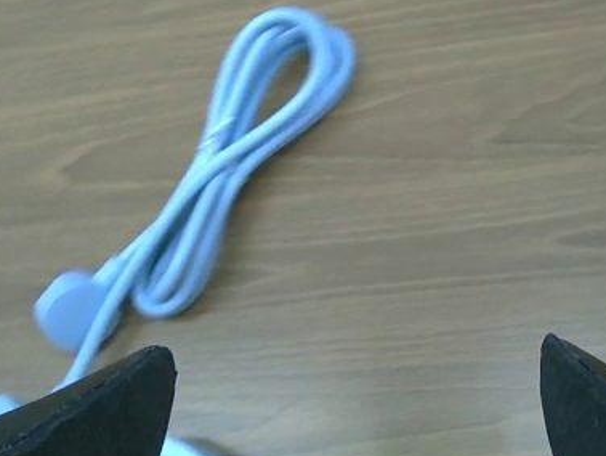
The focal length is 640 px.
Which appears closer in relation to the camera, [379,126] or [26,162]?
[379,126]

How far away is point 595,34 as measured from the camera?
33.6 cm

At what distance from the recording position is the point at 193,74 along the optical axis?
0.383 m

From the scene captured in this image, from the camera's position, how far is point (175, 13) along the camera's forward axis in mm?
403

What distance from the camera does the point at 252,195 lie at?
13.59 inches

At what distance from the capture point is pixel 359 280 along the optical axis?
31.4 centimetres

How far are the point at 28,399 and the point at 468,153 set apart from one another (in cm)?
25.8

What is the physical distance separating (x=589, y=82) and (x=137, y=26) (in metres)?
0.266

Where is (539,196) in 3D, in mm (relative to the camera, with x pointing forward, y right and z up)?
(309, 119, 16)

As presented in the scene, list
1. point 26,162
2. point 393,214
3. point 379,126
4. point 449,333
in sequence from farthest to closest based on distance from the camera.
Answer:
1. point 26,162
2. point 379,126
3. point 393,214
4. point 449,333

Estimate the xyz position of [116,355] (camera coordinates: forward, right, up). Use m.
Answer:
(0.329, -0.094, -0.065)

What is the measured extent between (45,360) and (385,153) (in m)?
0.206

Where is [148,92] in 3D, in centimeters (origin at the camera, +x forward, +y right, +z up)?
(38.5, -8.8, 7.8)

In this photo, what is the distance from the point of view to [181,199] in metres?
0.320

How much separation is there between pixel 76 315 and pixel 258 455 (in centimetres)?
11.1

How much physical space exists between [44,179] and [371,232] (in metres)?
0.191

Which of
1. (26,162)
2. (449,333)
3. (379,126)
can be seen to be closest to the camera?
(449,333)

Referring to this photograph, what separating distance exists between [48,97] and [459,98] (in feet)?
0.791

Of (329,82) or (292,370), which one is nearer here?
(292,370)

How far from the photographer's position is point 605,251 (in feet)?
0.956

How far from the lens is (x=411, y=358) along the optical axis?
0.294 m

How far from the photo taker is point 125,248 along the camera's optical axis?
350 millimetres

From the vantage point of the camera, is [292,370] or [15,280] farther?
[15,280]
